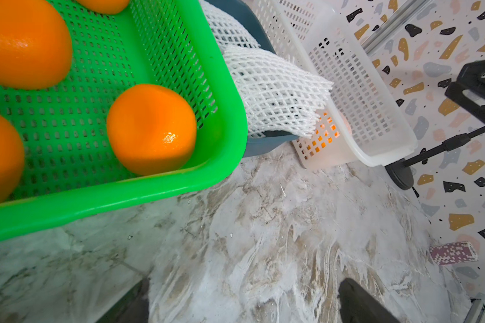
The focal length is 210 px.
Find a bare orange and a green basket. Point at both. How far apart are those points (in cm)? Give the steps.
Bare orange: at (150, 118), depth ≈ 16.4 cm
Green basket: at (152, 45), depth ≈ 24.4 cm
Offset in the image plane ≈ 10.1 cm
Depth offset = 24.4 - 16.4 = 8.0 cm
Total distance = sqrt(offset in the image plane^2 + depth offset^2) = sqrt(10.1^2 + 8.0^2) = 12.9 cm
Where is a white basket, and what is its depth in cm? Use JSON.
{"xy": [309, 34], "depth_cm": 48.7}
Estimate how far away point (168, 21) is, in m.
0.215
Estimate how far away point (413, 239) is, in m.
0.465
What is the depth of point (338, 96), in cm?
46.9
